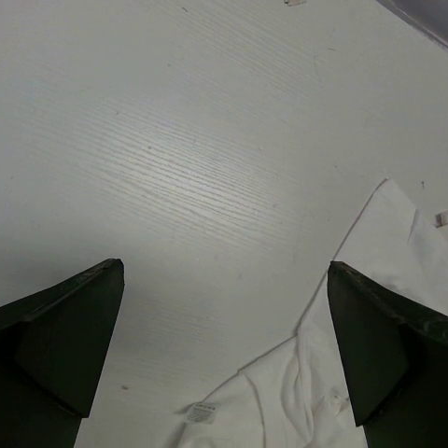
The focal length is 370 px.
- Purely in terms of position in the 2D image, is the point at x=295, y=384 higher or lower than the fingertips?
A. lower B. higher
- A
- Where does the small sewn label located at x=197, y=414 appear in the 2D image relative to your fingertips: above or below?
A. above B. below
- B
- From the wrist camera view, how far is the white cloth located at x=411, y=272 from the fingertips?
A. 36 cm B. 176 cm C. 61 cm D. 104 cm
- A
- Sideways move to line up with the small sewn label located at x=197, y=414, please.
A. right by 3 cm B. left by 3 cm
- B
